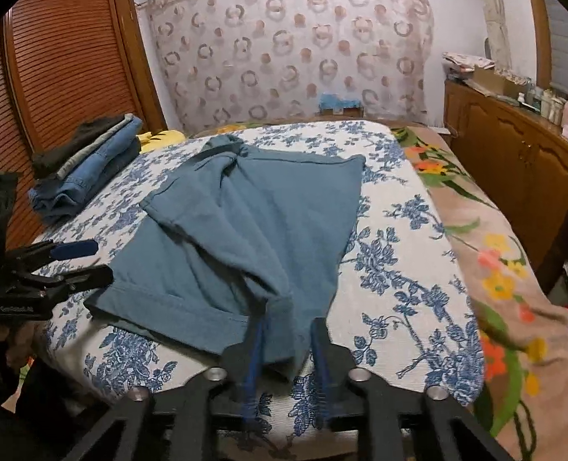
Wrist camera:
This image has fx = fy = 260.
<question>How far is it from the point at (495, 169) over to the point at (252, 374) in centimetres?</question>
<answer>188.1 centimeters</answer>
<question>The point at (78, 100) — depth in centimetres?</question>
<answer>81.2 centimeters</answer>
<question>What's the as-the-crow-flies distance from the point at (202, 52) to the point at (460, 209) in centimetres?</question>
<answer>229.7 centimeters</answer>
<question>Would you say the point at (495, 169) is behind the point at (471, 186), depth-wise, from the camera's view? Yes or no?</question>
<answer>yes</answer>
